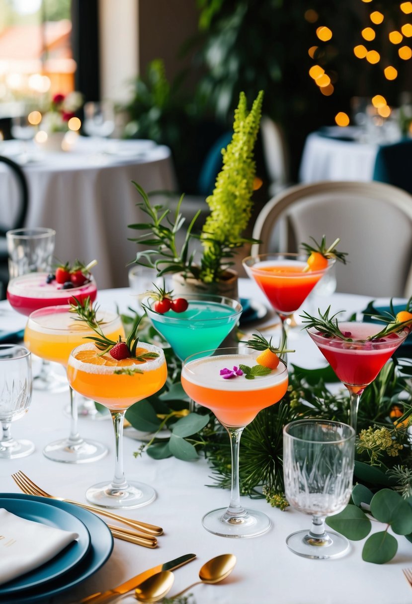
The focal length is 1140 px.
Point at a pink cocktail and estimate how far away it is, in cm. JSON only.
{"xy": [357, 356], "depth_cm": 116.5}
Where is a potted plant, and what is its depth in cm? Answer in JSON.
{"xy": [214, 224], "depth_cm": 140.8}
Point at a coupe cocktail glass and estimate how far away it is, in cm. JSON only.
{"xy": [234, 418], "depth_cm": 111.9}
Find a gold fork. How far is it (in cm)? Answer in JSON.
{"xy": [41, 492], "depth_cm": 115.4}
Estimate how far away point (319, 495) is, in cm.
101.7
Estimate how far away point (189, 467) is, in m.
1.221
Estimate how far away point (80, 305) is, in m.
1.254
